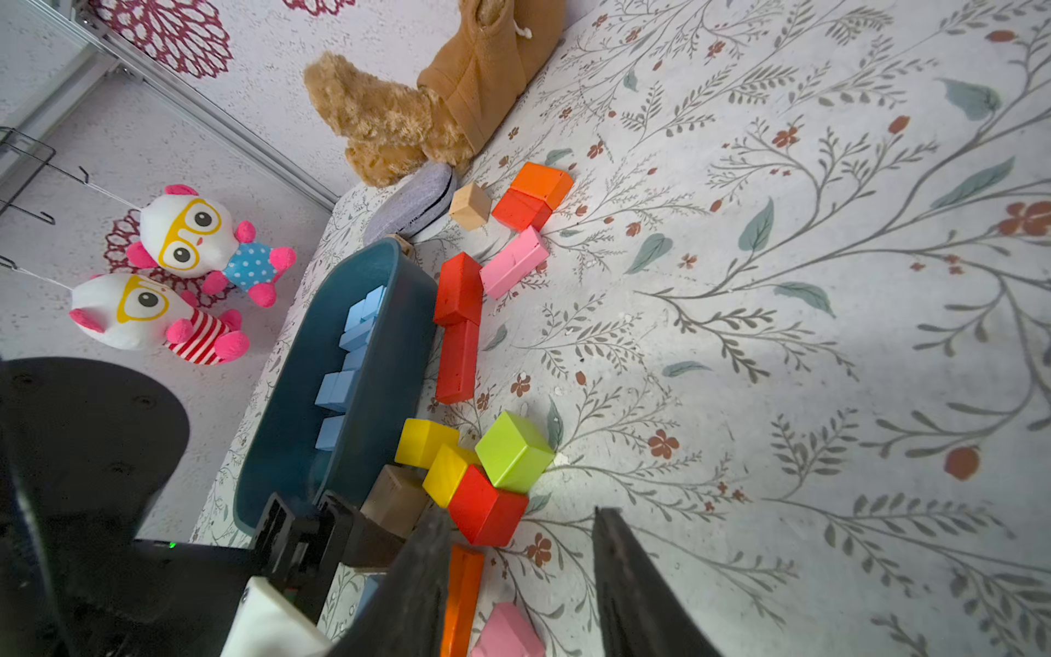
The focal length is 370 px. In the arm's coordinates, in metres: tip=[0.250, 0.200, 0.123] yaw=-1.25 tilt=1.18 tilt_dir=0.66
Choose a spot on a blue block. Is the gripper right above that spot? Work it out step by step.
Blue block: at (356, 338)
Going straight down, the gripper lands at: (676, 557)
Gap right in the picture ≈ -0.276 m
Gap up in the picture ≈ 0.189 m
Picture right, in the arm's axes = (cos(yaw), sin(yaw)) = (cos(-1.25), sin(-1.25)) = (0.315, -0.949)
Picture up, in the arm's axes = (-sin(yaw), cos(yaw)) = (0.949, 0.315)
Move = gap right * picture right + gap up * picture up = -0.276 * (0.315, -0.949) + 0.189 * (0.949, 0.315) = (0.092, 0.321) m
Goal = tip + move = (0.250, 0.200) + (0.092, 0.321) = (0.342, 0.521) m
Length of the move = sqrt(0.092^2 + 0.321^2) = 0.334 m
Lined up (within 0.02 m)? 0.334 >= 0.02, so no
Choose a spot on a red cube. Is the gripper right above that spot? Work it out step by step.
Red cube: at (487, 512)
Going straight down, the gripper lands at: (676, 557)
Gap right in the picture ≈ -0.087 m
Gap up in the picture ≈ 0.020 m
Picture right, in the arm's axes = (cos(yaw), sin(yaw)) = (cos(-1.25), sin(-1.25)) = (0.315, -0.949)
Picture up, in the arm's axes = (-sin(yaw), cos(yaw)) = (0.949, 0.315)
Move = gap right * picture right + gap up * picture up = -0.087 * (0.315, -0.949) + 0.020 * (0.949, 0.315) = (-0.008, 0.089) m
Goal = tip + move = (0.250, 0.200) + (-0.008, 0.089) = (0.242, 0.289) m
Length of the move = sqrt((-0.008)^2 + 0.089^2) = 0.089 m
Lined up (within 0.02 m)? 0.089 >= 0.02, so no
